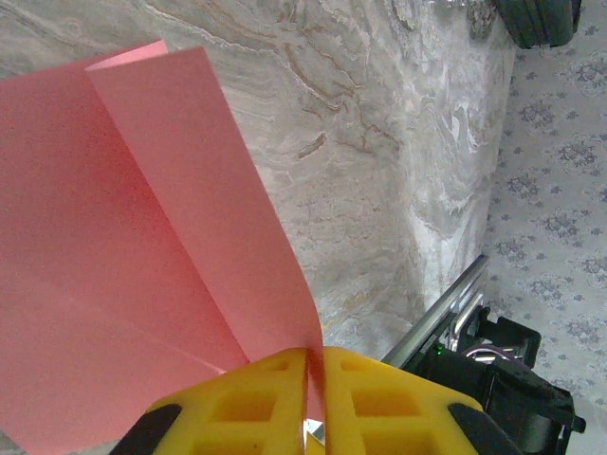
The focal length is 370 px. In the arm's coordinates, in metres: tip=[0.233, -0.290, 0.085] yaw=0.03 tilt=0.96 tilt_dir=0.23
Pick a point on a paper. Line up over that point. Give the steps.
Paper: pixel (150, 274)
Spot straight below the gripper: (162, 297)
Gap right in the picture ~ -0.003 m
Gap up in the picture ~ 0.009 m
Picture right, in the arm's axes = (cos(yaw), sin(yaw)) = (cos(0.03), sin(0.03)) = (1.000, 0.030)
Picture up, in the arm's axes = (-sin(yaw), cos(yaw)) = (-0.030, 1.000)
Move = gap right * picture right + gap up * picture up = -0.003 * (1.000, 0.030) + 0.009 * (-0.030, 1.000) = (-0.003, 0.009) m
New position = tip + move = (0.233, -0.290) + (-0.003, 0.009) = (0.230, -0.281) m
Length of the move = sqrt((-0.003)**2 + 0.009**2) = 0.009 m
Lined up to begin with (within 0.02 m)? 0.009 < 0.02, so yes
